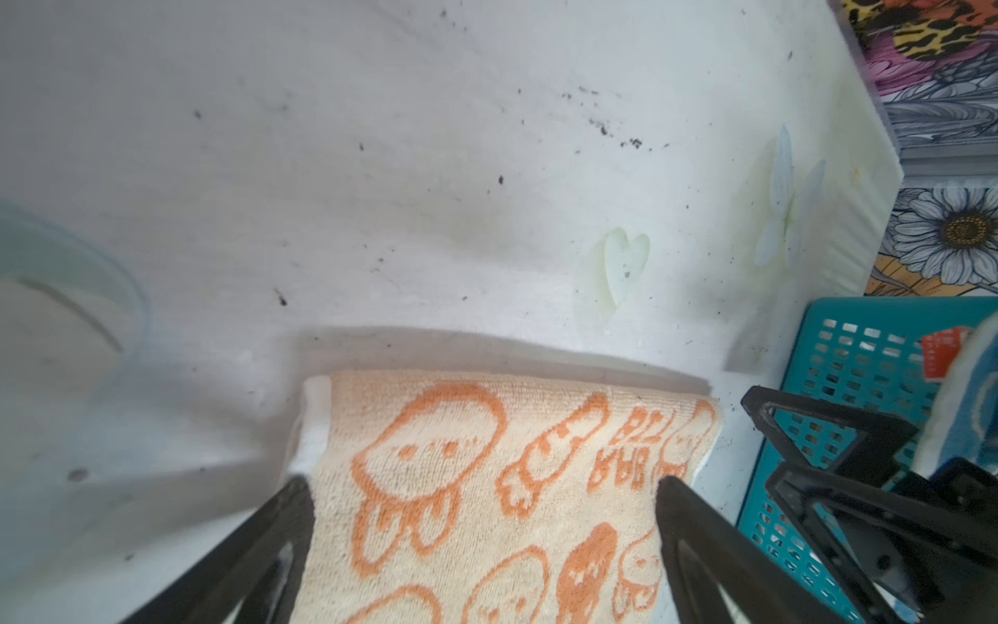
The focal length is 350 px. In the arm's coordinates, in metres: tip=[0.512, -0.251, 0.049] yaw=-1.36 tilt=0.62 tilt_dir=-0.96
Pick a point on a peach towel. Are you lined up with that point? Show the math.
Peach towel: pixel (486, 540)
Spot straight below the gripper: (440, 450)
Gap right in the image ~ 0.020 m
Gap up in the image ~ -0.047 m
Image right, in the arm's axes = (cos(yaw), sin(yaw)) = (cos(-1.36), sin(-1.36)) = (0.209, -0.978)
Image up, in the arm's axes = (-sin(yaw), cos(yaw)) = (0.978, 0.209)
Move = gap right * image right + gap up * image up = 0.020 * (0.209, -0.978) + (-0.047) * (0.978, 0.209) = (-0.042, -0.029) m
Target = tip + move = (0.512, -0.251) + (-0.042, -0.029) = (0.470, -0.280) m
Distance to move = sqrt((-0.042)**2 + (-0.029)**2) = 0.051 m
Lined up (within 0.02 m)? 0.051 >= 0.02, so no
